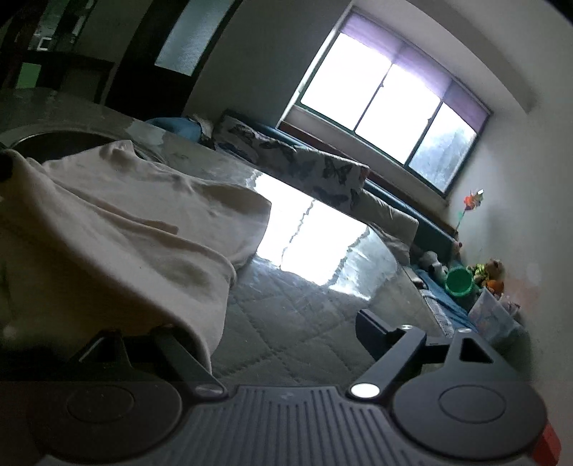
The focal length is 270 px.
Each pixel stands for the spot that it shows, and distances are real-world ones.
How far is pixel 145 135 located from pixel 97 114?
18.5 cm

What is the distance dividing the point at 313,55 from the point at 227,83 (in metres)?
0.741

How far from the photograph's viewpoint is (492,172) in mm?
2150

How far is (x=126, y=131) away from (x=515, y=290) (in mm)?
2429

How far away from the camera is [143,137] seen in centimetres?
44.0

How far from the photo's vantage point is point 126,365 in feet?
0.209

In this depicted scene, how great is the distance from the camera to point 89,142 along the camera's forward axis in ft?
1.062

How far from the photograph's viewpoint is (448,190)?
2.833 meters

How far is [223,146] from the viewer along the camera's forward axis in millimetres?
1733

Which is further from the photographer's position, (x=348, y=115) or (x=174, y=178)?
(x=348, y=115)

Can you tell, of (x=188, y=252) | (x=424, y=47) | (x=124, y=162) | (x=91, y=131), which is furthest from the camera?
(x=424, y=47)

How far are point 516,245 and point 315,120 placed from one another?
227.8 cm

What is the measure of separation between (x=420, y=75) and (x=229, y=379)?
129.08 inches

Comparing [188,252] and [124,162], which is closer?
[188,252]

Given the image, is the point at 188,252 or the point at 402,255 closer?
the point at 188,252

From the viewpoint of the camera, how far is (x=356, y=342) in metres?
0.239

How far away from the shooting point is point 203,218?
9.40 inches

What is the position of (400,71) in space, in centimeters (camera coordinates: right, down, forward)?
(122.4, -196.3, 227.4)

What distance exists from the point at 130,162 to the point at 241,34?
7.015 feet

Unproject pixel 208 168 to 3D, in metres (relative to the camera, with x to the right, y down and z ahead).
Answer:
(-0.152, -0.148, 0.463)

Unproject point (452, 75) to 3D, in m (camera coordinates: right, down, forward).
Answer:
(1.894, -2.006, 2.160)

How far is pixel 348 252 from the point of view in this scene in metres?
0.444

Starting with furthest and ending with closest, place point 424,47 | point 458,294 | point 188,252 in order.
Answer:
point 424,47
point 458,294
point 188,252
